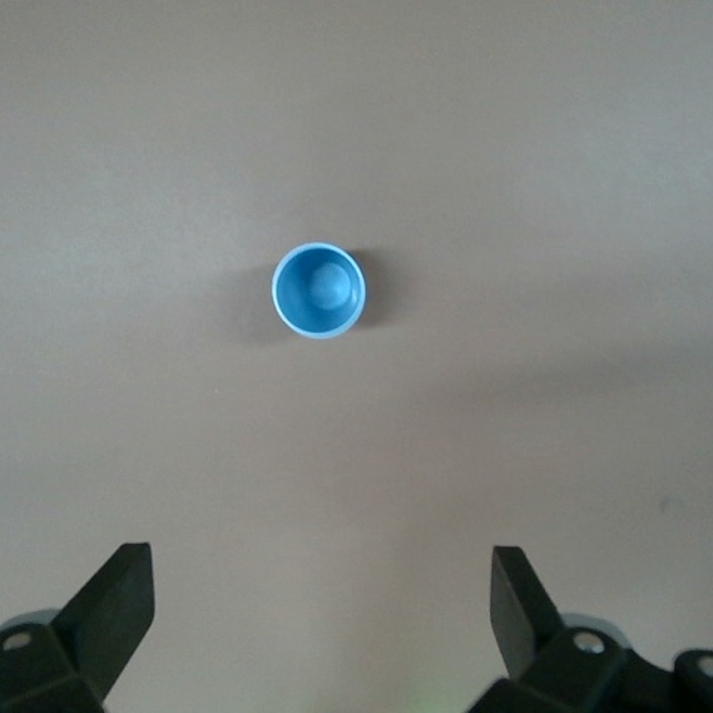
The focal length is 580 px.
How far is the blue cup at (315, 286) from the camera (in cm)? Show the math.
True span ≈ 8.8 cm
Edge pixels: (285, 256), (353, 325)
Span in the image = √((353 − 285)² + (325 − 256)²) = 97 px
Distance = focal length × true span ÷ span in the image = 580 × 8.8 ÷ 97 = 52.6 cm
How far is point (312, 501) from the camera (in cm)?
62.9
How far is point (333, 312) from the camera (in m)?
0.58
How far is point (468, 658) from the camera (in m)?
0.66
